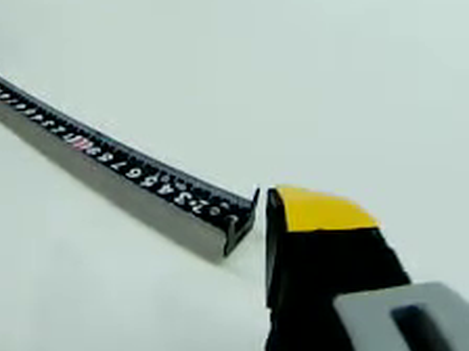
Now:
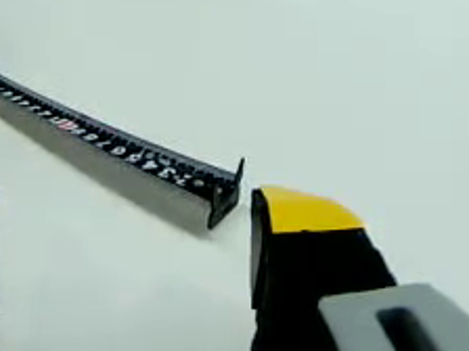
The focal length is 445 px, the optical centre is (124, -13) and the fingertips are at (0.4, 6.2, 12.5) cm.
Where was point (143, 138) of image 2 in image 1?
[159, 161]
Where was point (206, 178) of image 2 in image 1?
[222, 205]
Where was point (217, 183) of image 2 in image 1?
[233, 211]
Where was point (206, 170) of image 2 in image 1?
[222, 196]
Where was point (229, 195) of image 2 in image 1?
[244, 222]
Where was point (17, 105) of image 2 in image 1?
[30, 119]
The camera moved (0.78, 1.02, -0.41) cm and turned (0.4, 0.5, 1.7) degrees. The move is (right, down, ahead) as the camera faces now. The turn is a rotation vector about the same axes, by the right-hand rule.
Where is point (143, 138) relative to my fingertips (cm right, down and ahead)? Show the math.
In image 1: (159, 161)
Lens distortion: too large to triangulate
Estimated depth ≈ 22.8 cm
Right of the camera ≈ 1.0 cm
Down from the camera ≈ 8.1 cm
Offset = (right, down, depth) - fingertips = (1.0, 8.1, 22.8) - (0.4, 6.2, 12.5) = (0.6, 1.9, 10.3) cm
If I closed now, would that point be between the fingertips? no
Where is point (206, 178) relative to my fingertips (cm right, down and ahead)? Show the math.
In image 1: (222, 205)
Lens distortion: too large to triangulate
Estimated depth ≈ 17.6 cm
Right of the camera ≈ 3.5 cm
Down from the camera ≈ 8.2 cm
Offset = (right, down, depth) - fingertips = (3.5, 8.2, 17.6) - (0.4, 6.2, 12.5) = (3.1, 2.0, 5.1) cm
If I closed now, would that point be between the fingertips? no
